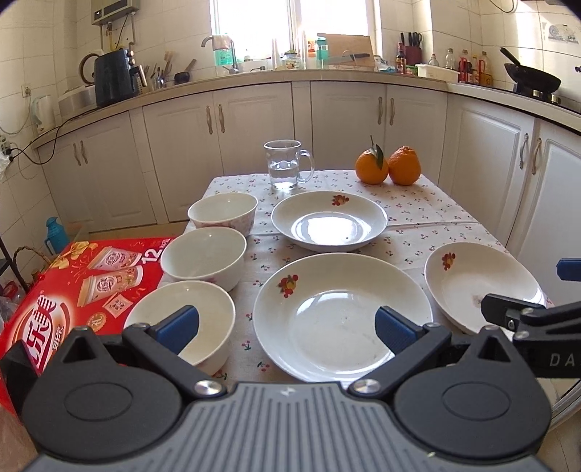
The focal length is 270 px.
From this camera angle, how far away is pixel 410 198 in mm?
541

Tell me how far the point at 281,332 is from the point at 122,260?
14.11 inches

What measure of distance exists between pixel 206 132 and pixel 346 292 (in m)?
1.172

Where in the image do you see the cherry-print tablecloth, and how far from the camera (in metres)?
(417, 217), 0.468 metres

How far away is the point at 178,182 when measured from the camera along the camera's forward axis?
52.80 inches

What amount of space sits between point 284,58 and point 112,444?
5.794ft

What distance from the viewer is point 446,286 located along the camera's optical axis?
31.1 centimetres

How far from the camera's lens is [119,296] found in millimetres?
365

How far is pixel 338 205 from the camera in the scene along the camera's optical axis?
48.9 centimetres

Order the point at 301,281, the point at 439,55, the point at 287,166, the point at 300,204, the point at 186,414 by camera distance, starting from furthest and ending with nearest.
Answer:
the point at 439,55 > the point at 287,166 > the point at 300,204 > the point at 301,281 > the point at 186,414

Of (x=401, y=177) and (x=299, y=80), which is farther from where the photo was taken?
(x=299, y=80)

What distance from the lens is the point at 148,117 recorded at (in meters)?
1.124

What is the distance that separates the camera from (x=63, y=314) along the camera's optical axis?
328 mm

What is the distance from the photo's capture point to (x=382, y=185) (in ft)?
1.981

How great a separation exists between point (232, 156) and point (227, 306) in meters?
1.172

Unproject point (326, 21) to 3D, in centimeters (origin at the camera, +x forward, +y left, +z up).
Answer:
(134.1, -25.6, 148.1)

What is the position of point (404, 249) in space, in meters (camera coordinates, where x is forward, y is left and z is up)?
(0.388, -0.178, -0.009)

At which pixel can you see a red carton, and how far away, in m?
[73, 287], 0.381 m

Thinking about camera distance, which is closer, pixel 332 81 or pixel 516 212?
pixel 516 212
